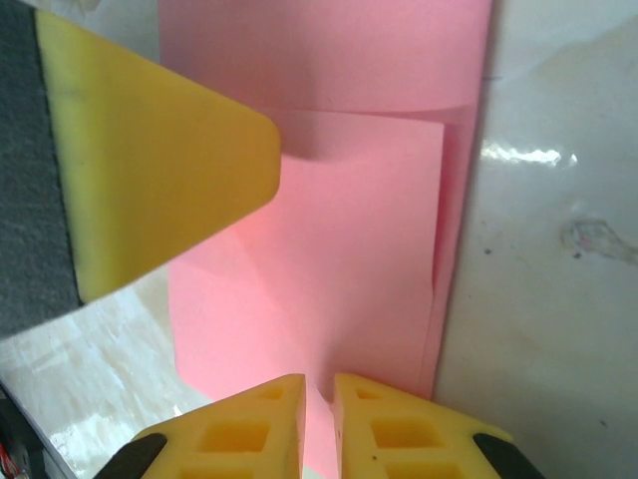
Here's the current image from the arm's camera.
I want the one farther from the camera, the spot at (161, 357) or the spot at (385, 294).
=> spot at (161, 357)
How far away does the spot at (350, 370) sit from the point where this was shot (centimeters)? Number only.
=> 9.1
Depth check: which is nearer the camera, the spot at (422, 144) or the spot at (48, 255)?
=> spot at (48, 255)
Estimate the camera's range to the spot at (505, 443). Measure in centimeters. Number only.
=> 6.0
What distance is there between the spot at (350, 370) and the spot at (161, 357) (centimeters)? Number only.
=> 9.0
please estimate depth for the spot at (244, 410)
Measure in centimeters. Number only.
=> 7.1
